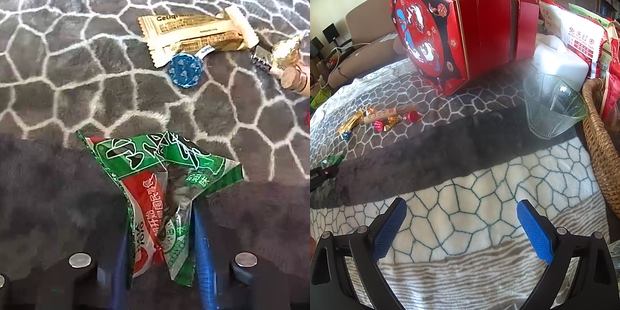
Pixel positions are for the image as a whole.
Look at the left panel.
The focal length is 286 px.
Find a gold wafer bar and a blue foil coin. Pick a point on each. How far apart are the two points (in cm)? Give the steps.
Gold wafer bar: at (194, 34), depth ≈ 18.5 cm
Blue foil coin: at (185, 70), depth ≈ 17.5 cm
Difference in the image plane ≈ 2.9 cm
Depth difference = 18.5 − 17.5 = 1.0 cm
Straight-line distance = √(difference in the image plane² + depth difference²) = √(2.9² + 1.0²) = 3.1 cm
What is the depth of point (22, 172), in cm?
14.1
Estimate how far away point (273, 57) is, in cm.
19.5
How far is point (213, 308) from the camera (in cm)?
6.5
